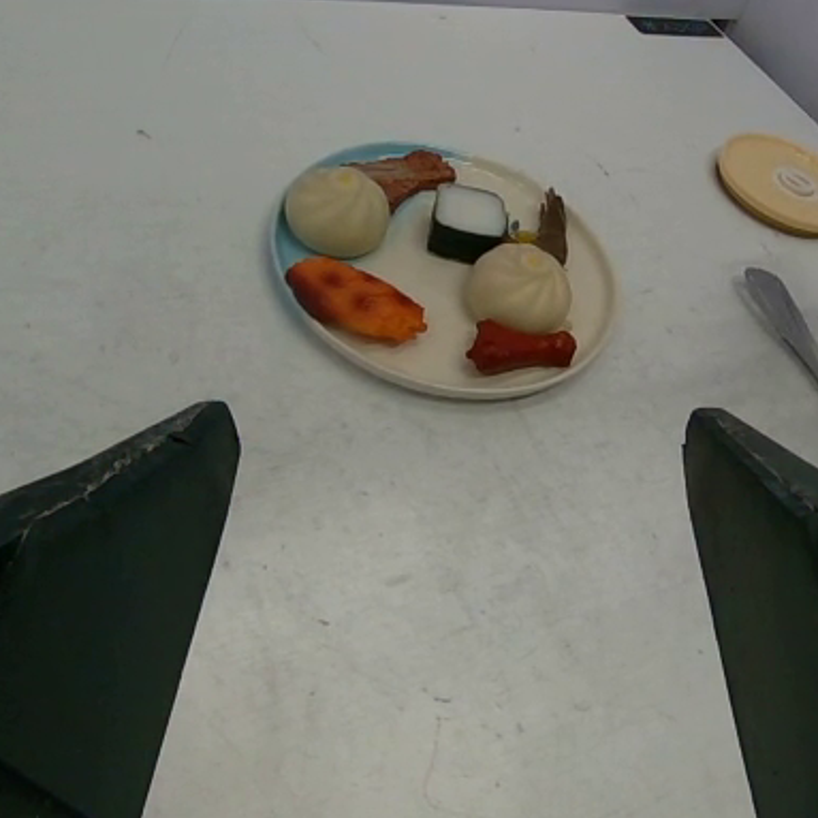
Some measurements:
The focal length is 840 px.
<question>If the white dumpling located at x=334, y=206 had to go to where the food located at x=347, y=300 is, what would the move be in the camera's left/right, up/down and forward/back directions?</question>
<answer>right by 1.2 cm; down by 5.2 cm; back by 2.8 cm</answer>
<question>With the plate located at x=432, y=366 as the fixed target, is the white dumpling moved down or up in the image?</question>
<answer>down</answer>
